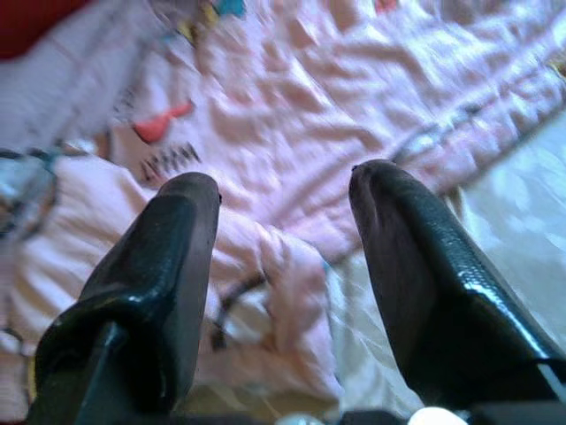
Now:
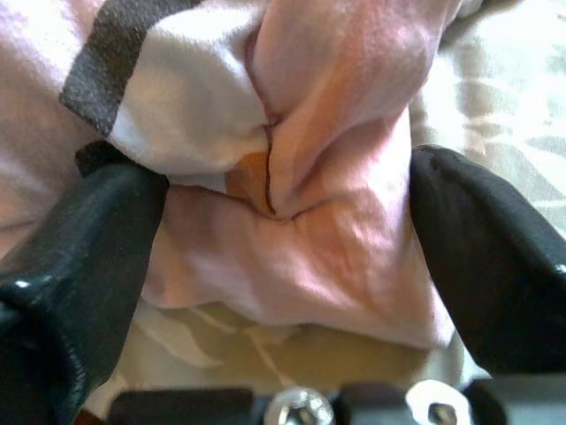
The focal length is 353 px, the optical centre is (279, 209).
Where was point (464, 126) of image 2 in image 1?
[342, 300]
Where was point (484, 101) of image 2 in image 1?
[349, 289]
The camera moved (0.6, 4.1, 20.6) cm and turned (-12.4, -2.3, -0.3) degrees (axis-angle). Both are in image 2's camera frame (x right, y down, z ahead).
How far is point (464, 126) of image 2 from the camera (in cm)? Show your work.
In image 1: (342, 300)
Lens distortion: small
With the camera's turn undone = (342, 300) rotated by (12.4, 2.3, 0.3) degrees = (354, 222)
Disparity in x = 354 - 464 = -110 px
Pixels from centre = 354 - 279 = 75 px
Depth = (focal length * move right - pixels from centre * move ahead) / disparity = (353 * 0.6 - 75 * 20.6) / (-110) = (211.8 - 1545) / (-110) = -1333.2 / (-110) = 12.1 cm
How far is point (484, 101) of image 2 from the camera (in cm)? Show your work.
In image 1: (349, 289)
Lens distortion: small
With the camera's turn undone = (349, 289) rotated by (12.4, 2.3, 0.3) degrees = (362, 212)
Disparity in x = 362 - 484 = -122 px
Pixels from centre = 362 - 279 = 83 px
Depth = (focal length * move right - pixels from centre * move ahead) / disparity = (353 * 0.6 - 83 * 20.6) / (-122) = (211.8 - 1709.8) / (-122) = -1498 / (-122) = 12.3 cm
